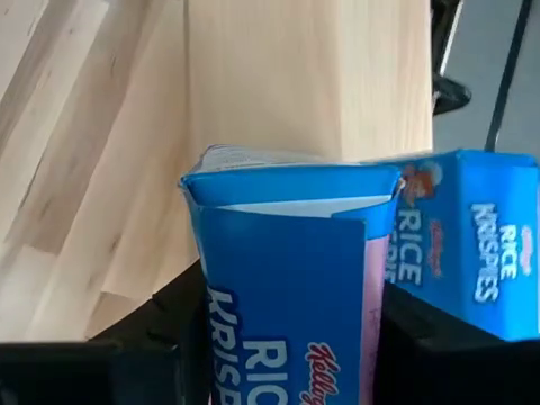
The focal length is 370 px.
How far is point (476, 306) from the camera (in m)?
0.126
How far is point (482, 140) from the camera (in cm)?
181.2
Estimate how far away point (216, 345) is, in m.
0.069
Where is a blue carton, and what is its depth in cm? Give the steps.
Pixel: (293, 221)
Opposite edges: (204, 272), (380, 293)
Apparent span = sqrt((380 - 204)^2 + (293 - 272)^2) = 177 px
Physical span ≈ 3.2 cm
Depth = focal length * physical span / apparent span = 370 * 3.2 / 177 = 6.7 cm
